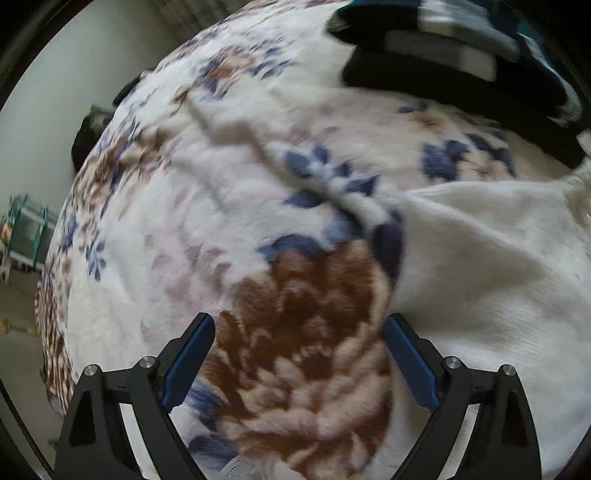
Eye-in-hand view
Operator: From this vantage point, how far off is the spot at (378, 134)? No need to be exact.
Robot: 5 in.
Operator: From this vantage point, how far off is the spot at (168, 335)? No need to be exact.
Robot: 5 in.
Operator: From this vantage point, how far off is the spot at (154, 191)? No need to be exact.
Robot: 7 in.
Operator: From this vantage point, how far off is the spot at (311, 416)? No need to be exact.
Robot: 4 in.
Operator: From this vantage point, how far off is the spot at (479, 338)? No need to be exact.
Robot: 3 in.
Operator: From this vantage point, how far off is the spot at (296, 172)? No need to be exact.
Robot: 5 in.
